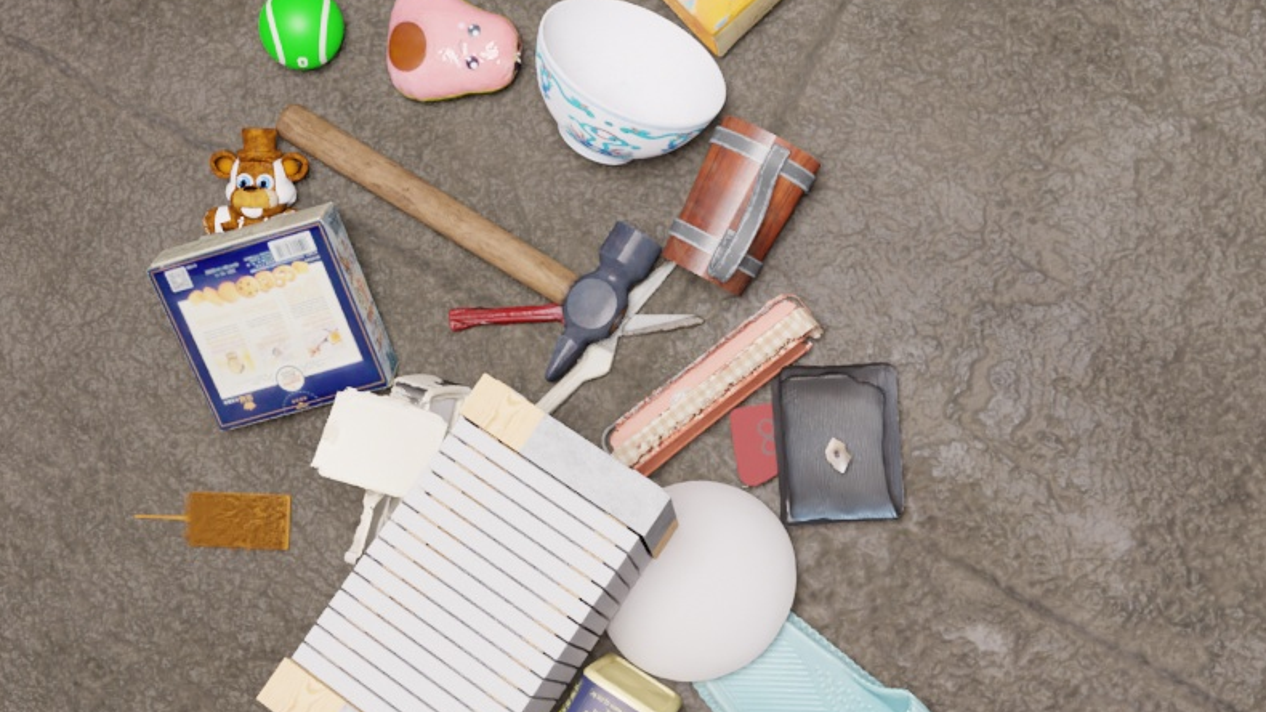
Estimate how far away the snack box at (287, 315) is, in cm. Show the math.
Edges: (184, 350), (370, 288)
Actual span ≈ 14.8 cm
Apparent span = sqrt((370 - 184)^2 + (350 - 288)^2) = 196 px
Focal length ≈ 1470 px
Distance from the camera = focal length * actual span / apparent span = 1470 * 14.8 / 196 = 111.0 cm
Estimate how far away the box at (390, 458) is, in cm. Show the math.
Edges: (451, 381), (345, 562)
Actual span ≈ 14.9 cm
Apparent span = sqrt((451 - 345)^2 + (562 - 381)^2) = 210 px
Distance from the camera = focal length * actual span / apparent span = 1470 * 14.9 / 210 = 104.3 cm
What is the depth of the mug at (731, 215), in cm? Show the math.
Edges: (772, 133), (696, 275)
Actual span ≈ 11.6 cm
Apparent span = sqrt((772 - 696)^2 + (275 - 133)^2) = 161 px
Distance from the camera = focal length * actual span / apparent span = 1470 * 11.6 / 161 = 105.9 cm
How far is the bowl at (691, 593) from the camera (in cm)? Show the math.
Edges: (745, 490), (667, 680)
Actual span ≈ 14.7 cm
Apparent span = sqrt((745 - 667)^2 + (680 - 490)^2) = 205 px
Distance from the camera = focal length * actual span / apparent span = 1470 * 14.7 / 205 = 105.4 cm
